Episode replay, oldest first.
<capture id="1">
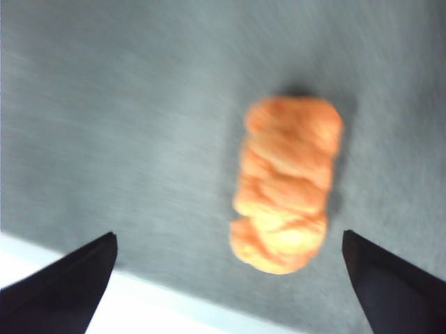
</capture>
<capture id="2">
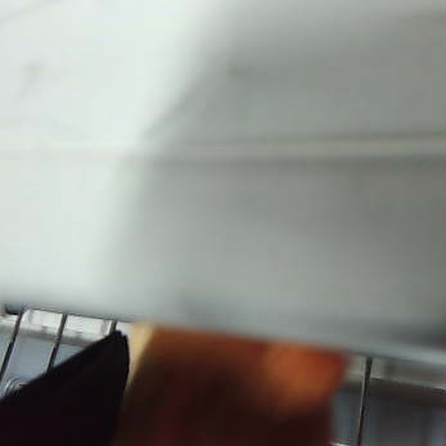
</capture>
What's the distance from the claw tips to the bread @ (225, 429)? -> 2.2 cm
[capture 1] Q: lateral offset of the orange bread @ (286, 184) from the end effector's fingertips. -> right by 3.3 cm
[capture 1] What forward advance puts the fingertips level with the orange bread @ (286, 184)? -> 6.3 cm
